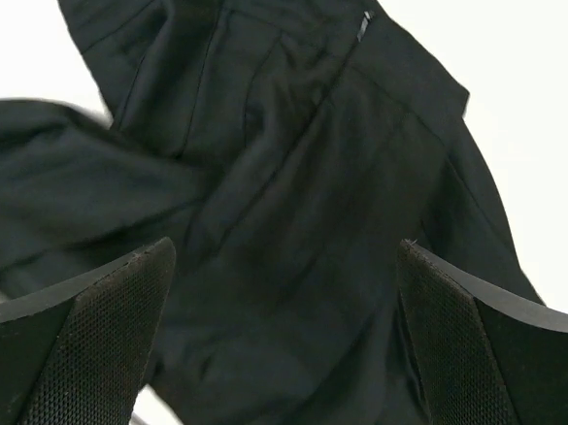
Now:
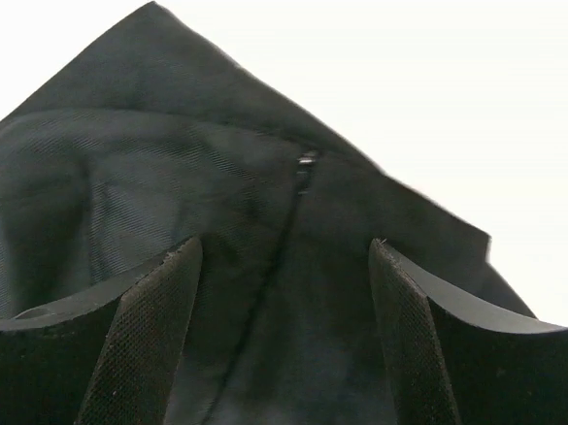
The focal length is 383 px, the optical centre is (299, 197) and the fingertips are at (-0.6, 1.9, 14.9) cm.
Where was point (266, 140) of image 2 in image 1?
out of view
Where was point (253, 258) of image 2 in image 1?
[318, 77]
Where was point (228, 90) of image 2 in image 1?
out of view
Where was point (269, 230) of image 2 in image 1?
[333, 59]
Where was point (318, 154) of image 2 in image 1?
[374, 14]
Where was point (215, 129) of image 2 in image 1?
out of view
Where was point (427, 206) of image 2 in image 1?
[434, 63]
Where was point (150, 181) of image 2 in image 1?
[262, 15]
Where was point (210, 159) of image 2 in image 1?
[304, 6]
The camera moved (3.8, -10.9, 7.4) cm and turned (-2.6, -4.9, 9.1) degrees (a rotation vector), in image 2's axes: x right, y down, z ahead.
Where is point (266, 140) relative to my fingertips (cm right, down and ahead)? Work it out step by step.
In image 1: out of view, so can't triangulate
Estimated depth ≈ 14.3 cm
Right of the camera = (x - centre x) · depth / focal length = (266 - 299) · 14.3 / 383 = -1.2 cm
Down from the camera = (y - centre y) · depth / focal length = (140 - 197) · 14.3 / 383 = -2.1 cm
Offset = (right, down, depth) - fingertips = (-1.2, -2.1, 14.3) - (-0.6, 1.9, 14.9) = (-0.6, -4.0, -0.6) cm
If I closed now, would that point be between the fingertips? no
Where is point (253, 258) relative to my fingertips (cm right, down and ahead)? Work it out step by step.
In image 1: (318, 77)
Lens distortion: small
Corrected for the turn = (318, 77) rotated by (2.6, 4.9, -9.1) degrees = (330, 53)
Disparity in y = 53 - 258 = -205 px
Pixels from centre = 53 - 197 = -144 px
Depth = (focal length · move down - pixels from centre · move ahead) / disparity = (383 · (-10.9) - (-144) · 7.4) / (-205) = (-4174.7 - (-1065.6)) / (-205) = -3109.1 / (-205) = 15.2 cm
Right of the camera = (x - centre x) · depth / focal length = (253 - 299) · 15.2 / 383 = -1.8 cm
Down from the camera = (y - centre y) · depth / focal length = (258 - 197) · 15.2 / 383 = 2.4 cm
Offset = (right, down, depth) - fingertips = (-1.8, 2.4, 15.2) - (-0.6, 1.9, 14.9) = (-1.2, 0.5, 0.3) cm
If I closed now, would that point be between the fingertips? yes
